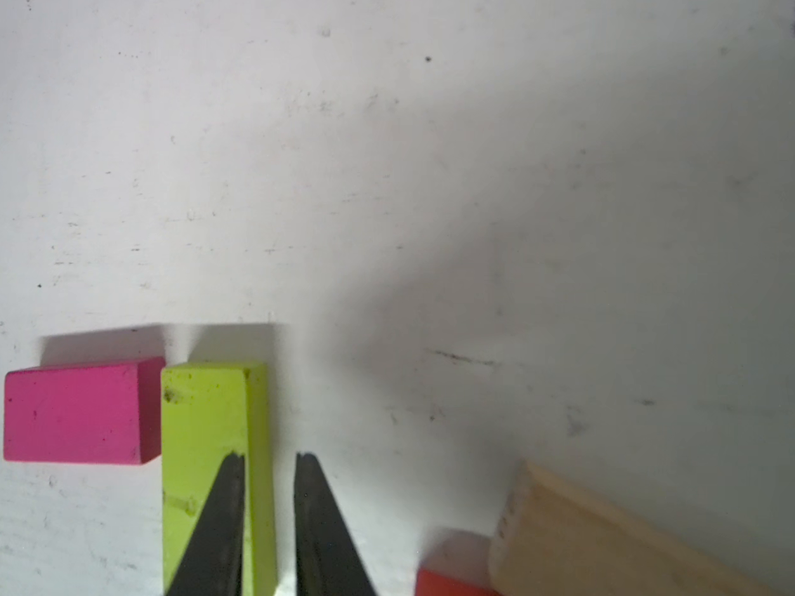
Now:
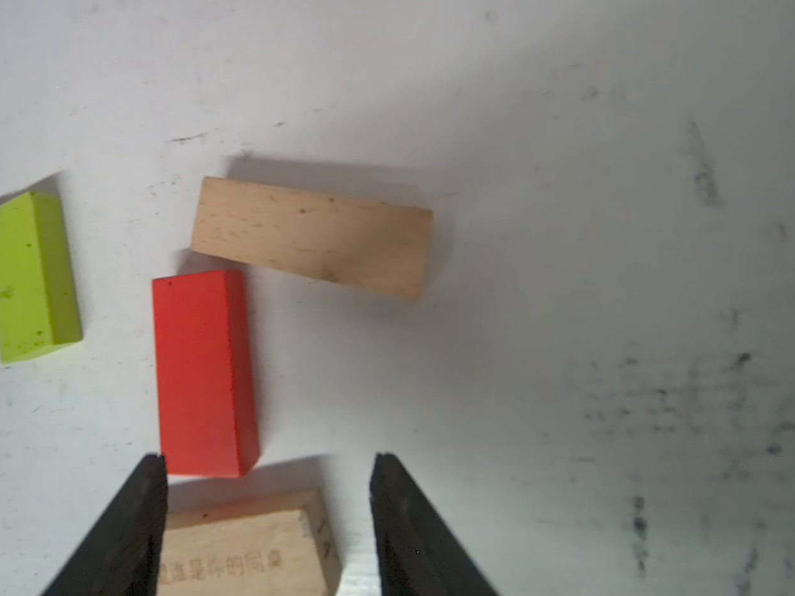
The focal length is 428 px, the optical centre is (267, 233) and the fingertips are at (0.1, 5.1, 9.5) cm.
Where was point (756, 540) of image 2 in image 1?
out of view
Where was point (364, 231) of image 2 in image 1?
out of view
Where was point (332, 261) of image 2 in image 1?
out of view
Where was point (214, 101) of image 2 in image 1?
[522, 320]
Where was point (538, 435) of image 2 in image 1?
out of view
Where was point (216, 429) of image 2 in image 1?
out of view
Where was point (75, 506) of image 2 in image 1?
out of view
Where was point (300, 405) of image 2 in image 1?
out of view
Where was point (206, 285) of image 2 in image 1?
out of view
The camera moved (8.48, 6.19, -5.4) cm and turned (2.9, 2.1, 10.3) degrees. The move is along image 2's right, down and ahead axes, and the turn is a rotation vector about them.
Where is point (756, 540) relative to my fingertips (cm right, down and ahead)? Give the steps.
Match in image 1: out of view, so can't triangulate
Depth by eye ≈ 9.9 cm
Right of the camera ≈ 11.3 cm
Down from the camera ≈ 6.6 cm
Offset = (right, down, depth) - fingertips = (11.3, 6.6, 9.9) - (0.1, 5.1, 9.5) = (11.2, 1.5, 0.4) cm
Between the fingers? no
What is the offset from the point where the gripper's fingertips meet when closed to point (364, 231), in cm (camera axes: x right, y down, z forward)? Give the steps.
Match in image 1: out of view, so can't triangulate
Depth by eye ≈ 12.5 cm
Right of the camera = (x - centre x) * depth / focal length = (364 - 267) * 12.5 / 428 = 2.8 cm
Down from the camera = (y - centre y) * depth / focal length = (231 - 233) * 12.5 / 428 = -0.1 cm
Offset = (right, down, depth) - fingertips = (2.8, -0.1, 12.5) - (0.1, 5.1, 9.5) = (2.7, -5.2, 3.0) cm
Between the fingers? no
